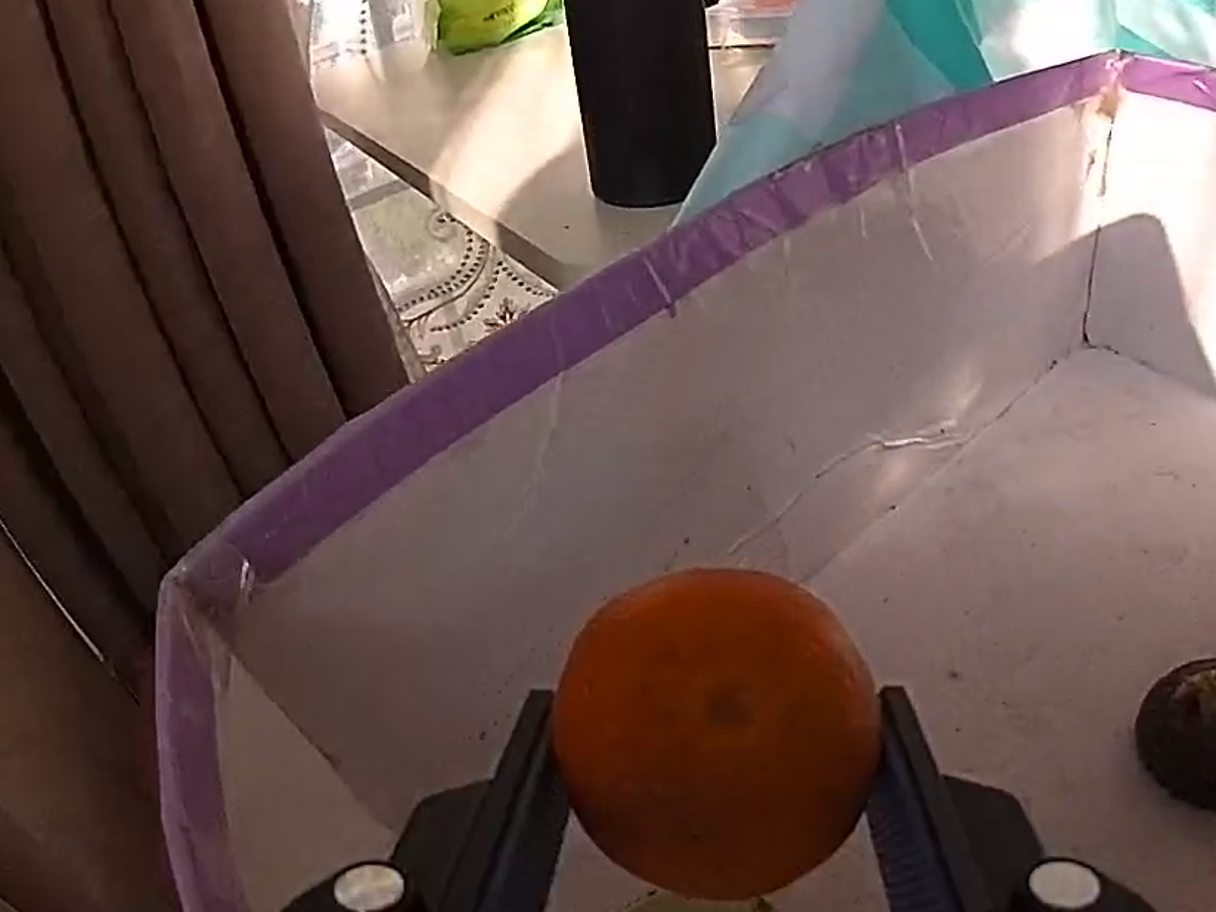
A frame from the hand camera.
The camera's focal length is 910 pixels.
Q: Suppose the camera faces due south. Is the dark round fruit at x=1212, y=723 on the east or west side of the orange at x=712, y=704?
A. east B. west
A: B
Q: Going sideways from the right border of the picture to the orange at x=712, y=704, would the path cross the dark round fruit at x=1212, y=723's horizontal position?
A. no B. yes
A: B
